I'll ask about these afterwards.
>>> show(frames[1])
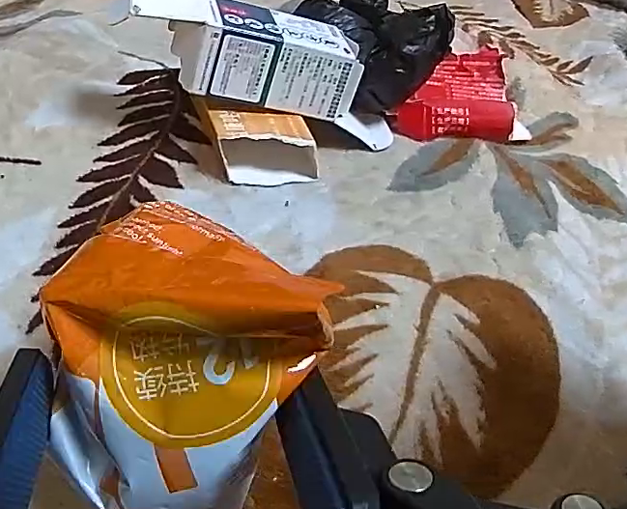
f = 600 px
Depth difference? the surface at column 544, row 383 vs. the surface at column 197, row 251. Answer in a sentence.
The distance from the camera to the surface at column 544, row 383 minus the distance to the surface at column 197, row 251 comes out to 95 mm.
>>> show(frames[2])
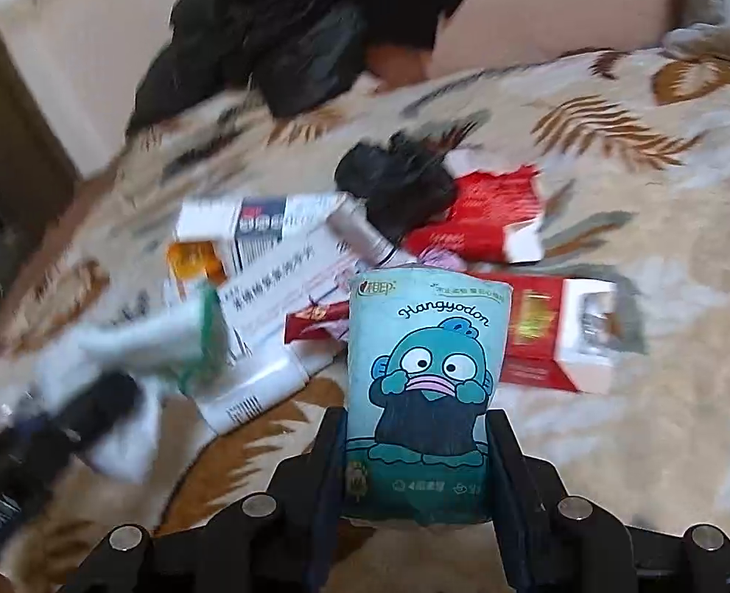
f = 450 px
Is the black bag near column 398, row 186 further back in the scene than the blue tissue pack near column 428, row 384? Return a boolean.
true
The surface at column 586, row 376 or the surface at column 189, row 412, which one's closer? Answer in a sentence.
Of the surface at column 189, row 412 and the surface at column 586, row 376, the shallower in depth is the surface at column 586, row 376.
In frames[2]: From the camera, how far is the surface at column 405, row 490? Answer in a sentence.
The range from the camera to the surface at column 405, row 490 is 106 mm.
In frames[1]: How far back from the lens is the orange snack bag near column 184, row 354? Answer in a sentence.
The depth of the orange snack bag near column 184, row 354 is 99 mm.
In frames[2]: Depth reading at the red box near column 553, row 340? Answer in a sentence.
The distance from the camera to the red box near column 553, row 340 is 192 mm.
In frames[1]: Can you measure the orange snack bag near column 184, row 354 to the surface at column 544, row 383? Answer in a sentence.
The estimated distance from the surface at column 544, row 383 to the orange snack bag near column 184, row 354 is 153 mm.
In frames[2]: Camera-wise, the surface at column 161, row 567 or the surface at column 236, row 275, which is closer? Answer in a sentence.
The nearer to the camera, of the surface at column 161, row 567 and the surface at column 236, row 275, is the surface at column 161, row 567.
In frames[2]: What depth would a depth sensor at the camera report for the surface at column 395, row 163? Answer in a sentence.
The range from the camera to the surface at column 395, row 163 is 261 mm.
